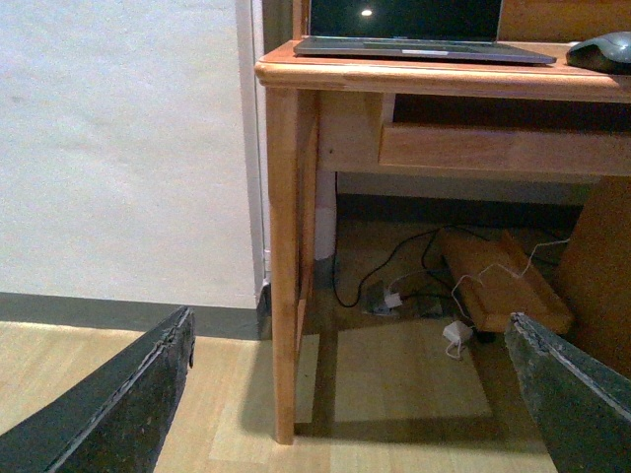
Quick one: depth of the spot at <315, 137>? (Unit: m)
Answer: ~0.893 meters
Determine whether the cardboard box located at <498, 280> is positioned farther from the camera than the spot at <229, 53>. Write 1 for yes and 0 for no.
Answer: 1
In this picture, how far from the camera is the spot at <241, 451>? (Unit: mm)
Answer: ~788 millimeters
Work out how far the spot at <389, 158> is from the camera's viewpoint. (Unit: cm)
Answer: ~45.3 centimeters
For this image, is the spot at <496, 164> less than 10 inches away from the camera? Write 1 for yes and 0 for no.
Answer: 0
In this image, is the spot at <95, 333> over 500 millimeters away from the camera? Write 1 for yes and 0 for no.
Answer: 1
